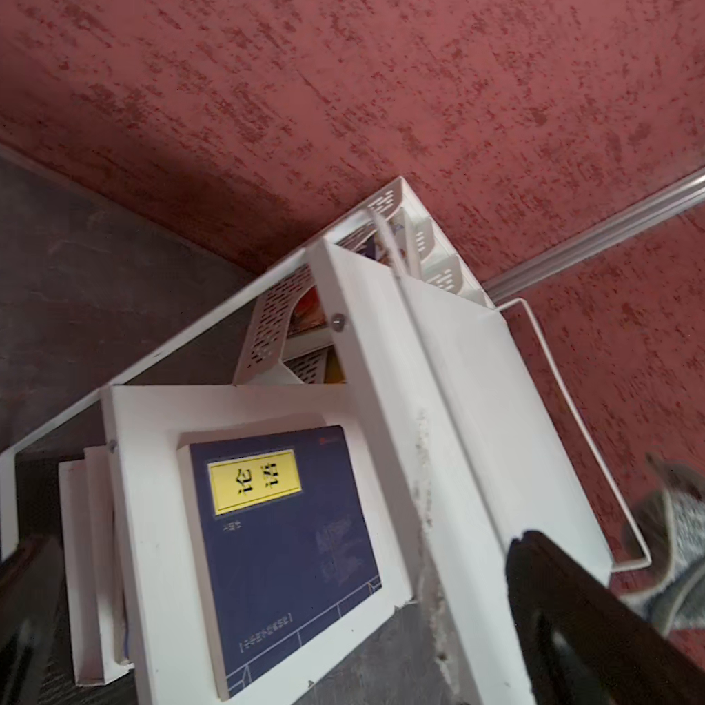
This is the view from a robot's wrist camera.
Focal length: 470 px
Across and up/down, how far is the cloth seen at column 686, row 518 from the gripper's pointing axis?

It's 32.5 cm to the right and 23.3 cm down.

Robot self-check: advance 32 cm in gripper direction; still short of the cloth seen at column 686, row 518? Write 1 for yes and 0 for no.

0

